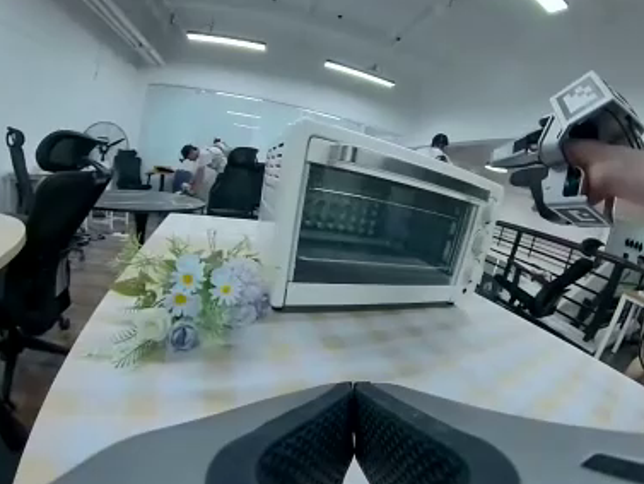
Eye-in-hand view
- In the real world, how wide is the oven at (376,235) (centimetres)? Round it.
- 26 cm
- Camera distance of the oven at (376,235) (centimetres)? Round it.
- 41 cm
